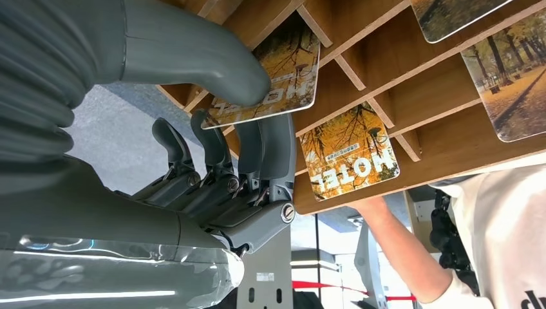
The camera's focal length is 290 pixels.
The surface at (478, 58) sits 9.3 centimeters from the camera.
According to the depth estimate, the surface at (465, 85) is 10.2 centimeters from the camera.
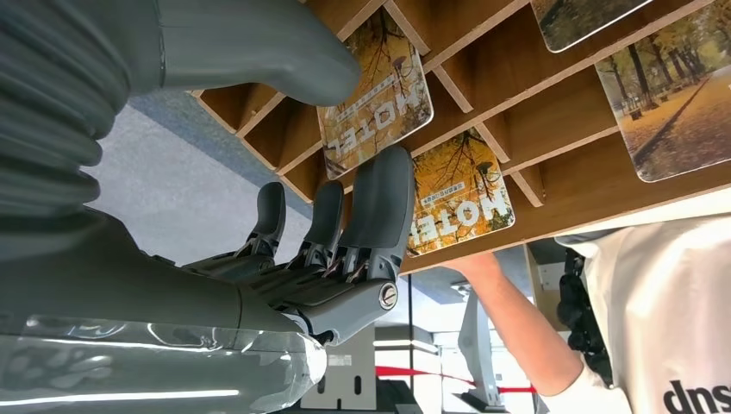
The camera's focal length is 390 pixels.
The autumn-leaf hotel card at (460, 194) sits 12.8 centimeters from the camera.
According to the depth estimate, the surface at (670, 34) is 9.1 centimeters from the camera.
